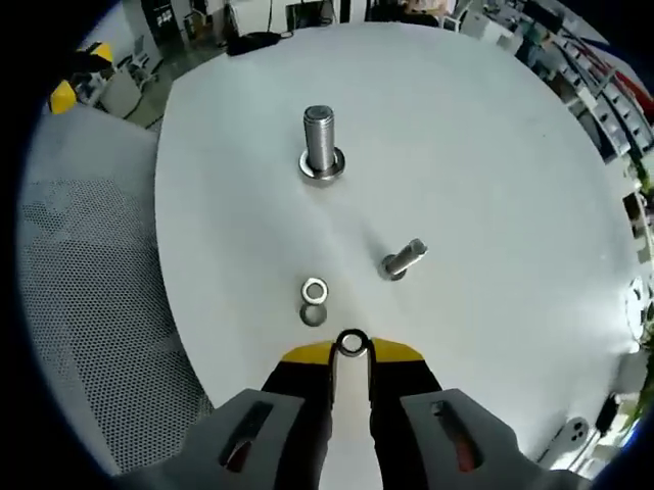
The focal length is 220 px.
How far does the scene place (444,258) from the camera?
16.0cm

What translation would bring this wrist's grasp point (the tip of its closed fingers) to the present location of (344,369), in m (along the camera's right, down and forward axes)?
(-0.010, 0.033, 0.008)

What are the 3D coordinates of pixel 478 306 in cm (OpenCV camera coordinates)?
(11.3, 5.2, 15.0)

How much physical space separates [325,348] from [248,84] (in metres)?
0.332

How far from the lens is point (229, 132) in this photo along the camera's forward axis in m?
0.193

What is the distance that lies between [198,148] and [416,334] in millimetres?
283

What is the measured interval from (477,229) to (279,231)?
0.564 feet

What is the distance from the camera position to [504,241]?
0.550 ft

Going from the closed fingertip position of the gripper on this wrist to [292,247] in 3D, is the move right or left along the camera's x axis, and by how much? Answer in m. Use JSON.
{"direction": "left", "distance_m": 0.049}

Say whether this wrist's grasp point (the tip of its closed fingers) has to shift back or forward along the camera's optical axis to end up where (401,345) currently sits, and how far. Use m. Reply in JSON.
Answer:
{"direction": "back", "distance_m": 0.035}

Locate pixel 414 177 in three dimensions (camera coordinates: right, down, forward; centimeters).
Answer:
(6.4, -6.1, 18.0)

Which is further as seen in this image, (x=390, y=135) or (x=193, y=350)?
(x=390, y=135)

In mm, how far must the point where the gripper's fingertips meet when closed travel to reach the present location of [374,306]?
27

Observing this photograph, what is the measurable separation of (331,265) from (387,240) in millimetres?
47

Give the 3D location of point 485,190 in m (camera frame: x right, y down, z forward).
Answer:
(0.147, -0.056, 0.182)

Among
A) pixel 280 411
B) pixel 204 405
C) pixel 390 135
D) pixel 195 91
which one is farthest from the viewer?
pixel 195 91

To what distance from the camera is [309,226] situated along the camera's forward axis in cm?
16.4

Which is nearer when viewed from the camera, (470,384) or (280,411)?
(280,411)

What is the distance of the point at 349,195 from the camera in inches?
6.78

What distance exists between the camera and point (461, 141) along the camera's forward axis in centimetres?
19.9

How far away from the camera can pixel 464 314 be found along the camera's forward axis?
14.8 cm

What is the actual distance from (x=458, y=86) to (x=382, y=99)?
0.542 feet

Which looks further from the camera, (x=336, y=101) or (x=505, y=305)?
(x=336, y=101)

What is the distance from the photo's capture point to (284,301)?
148mm

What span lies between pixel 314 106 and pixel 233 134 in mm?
131

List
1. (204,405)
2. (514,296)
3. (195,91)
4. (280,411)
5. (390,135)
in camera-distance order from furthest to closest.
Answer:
(195,91) → (390,135) → (514,296) → (204,405) → (280,411)

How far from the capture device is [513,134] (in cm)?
21.9
